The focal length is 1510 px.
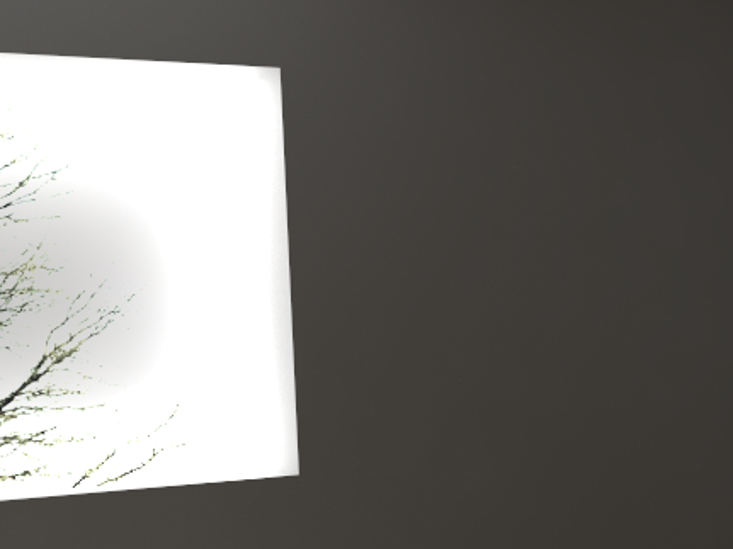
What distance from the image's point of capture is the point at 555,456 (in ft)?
16.7

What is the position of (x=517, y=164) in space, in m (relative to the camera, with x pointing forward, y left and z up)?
(5.09, -0.51, 0.37)

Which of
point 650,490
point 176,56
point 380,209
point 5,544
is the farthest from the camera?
point 650,490

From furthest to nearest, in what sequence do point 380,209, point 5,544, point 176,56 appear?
1. point 380,209
2. point 176,56
3. point 5,544

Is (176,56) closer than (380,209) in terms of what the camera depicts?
Yes

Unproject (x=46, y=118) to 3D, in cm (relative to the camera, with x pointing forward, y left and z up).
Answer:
(476, 100, 49)

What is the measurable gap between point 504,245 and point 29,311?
1561 millimetres

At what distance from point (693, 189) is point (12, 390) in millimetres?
2487

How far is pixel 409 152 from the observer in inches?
193

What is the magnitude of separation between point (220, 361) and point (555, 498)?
122 cm

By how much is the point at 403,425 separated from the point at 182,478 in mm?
744

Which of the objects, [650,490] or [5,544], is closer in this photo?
[5,544]

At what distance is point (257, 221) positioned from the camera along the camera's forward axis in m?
5.08

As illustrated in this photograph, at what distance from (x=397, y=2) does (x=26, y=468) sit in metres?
1.89

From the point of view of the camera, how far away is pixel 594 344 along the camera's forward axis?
519 centimetres

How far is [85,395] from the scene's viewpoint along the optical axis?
475 centimetres

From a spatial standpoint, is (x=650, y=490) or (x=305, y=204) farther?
(x=650, y=490)

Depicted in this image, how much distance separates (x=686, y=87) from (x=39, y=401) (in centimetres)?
253

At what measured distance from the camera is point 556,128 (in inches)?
204

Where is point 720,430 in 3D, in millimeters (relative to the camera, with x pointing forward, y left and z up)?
(5427, -1280, -566)

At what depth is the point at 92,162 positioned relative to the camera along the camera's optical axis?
4824 millimetres

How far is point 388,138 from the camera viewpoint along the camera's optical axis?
4.86 meters

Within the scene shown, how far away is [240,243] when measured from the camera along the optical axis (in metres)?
5.04
